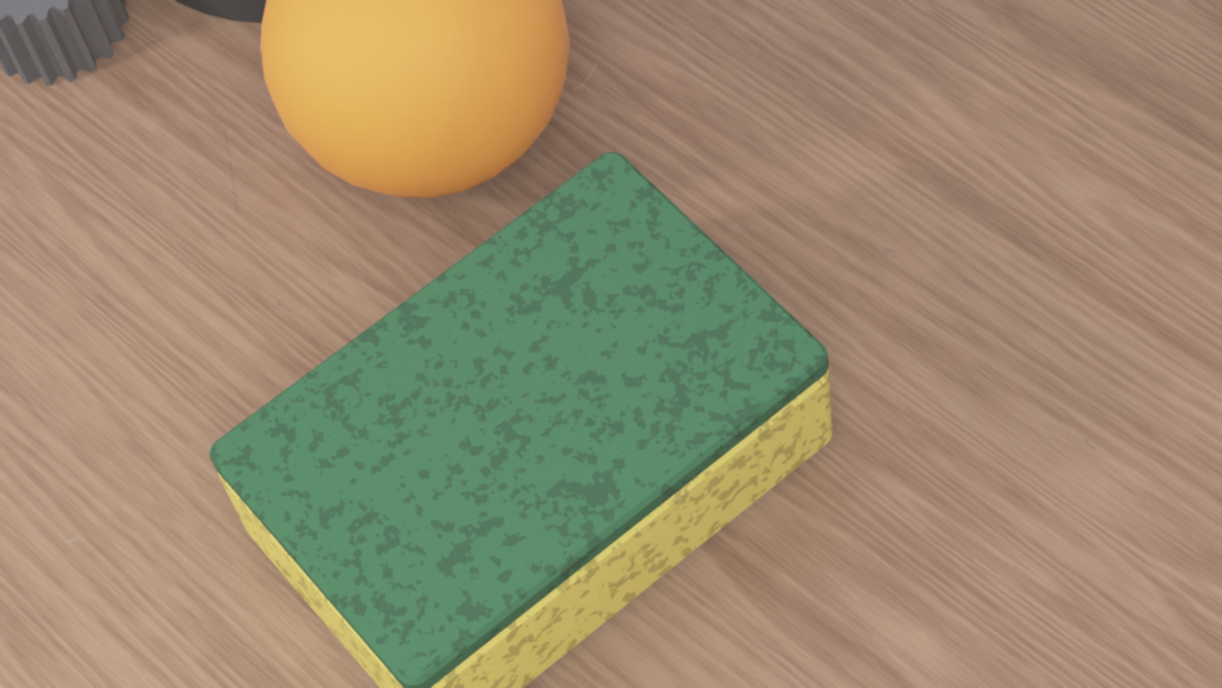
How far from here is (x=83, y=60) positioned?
1.969 feet

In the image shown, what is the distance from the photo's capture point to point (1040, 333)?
54.3cm

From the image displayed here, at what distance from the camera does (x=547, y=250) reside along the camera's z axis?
0.524m

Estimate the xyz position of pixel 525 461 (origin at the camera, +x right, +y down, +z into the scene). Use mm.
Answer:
(-17, 23, 500)

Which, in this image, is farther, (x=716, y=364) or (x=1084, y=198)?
(x=1084, y=198)

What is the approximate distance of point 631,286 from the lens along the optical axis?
0.517 m

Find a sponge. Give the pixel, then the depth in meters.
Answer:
(529, 438), 0.502 meters

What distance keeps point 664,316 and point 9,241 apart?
0.164 meters

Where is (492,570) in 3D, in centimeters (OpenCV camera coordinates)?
(-2.3, 4.3, 48.8)

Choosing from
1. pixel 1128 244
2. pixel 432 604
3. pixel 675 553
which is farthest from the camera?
pixel 1128 244

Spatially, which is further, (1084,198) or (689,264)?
(1084,198)

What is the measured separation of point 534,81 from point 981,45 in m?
0.109

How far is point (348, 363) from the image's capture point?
0.515 m

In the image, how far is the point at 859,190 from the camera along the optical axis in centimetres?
56.6

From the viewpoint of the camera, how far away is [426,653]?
1.578ft

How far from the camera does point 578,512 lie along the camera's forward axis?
1.616 ft

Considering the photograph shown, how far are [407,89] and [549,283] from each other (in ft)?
0.166

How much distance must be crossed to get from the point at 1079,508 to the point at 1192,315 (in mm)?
52
